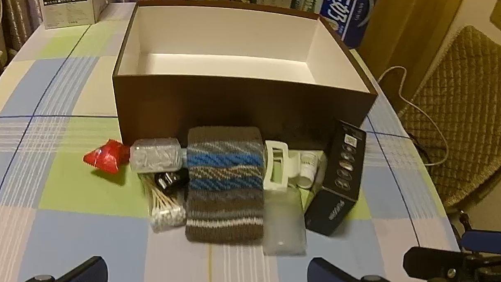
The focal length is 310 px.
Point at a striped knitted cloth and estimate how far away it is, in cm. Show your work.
Location: (224, 157)
Edges: (189, 184), (262, 185)
Apparent span = sqrt((262 - 189)**2 + (185 - 184)**2) = 73 px
True span ~ 8.2 cm
Distance = focal length * true span / apparent span = 310 * 8.2 / 73 = 34.8 cm
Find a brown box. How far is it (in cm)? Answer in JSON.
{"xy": [194, 63], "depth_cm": 53.5}
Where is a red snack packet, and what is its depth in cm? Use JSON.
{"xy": [112, 155], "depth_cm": 36.4}
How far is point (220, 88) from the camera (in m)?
0.340
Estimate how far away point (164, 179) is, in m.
0.338
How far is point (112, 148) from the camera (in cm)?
37.1
